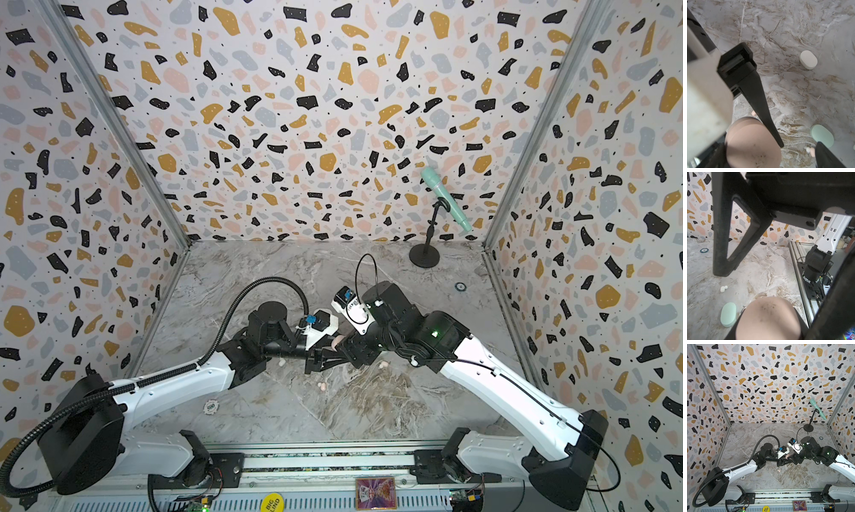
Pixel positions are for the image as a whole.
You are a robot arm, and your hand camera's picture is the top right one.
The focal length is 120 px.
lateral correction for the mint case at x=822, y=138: right
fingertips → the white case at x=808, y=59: 31.3 centimetres
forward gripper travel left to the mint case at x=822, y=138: 14.2 centimetres
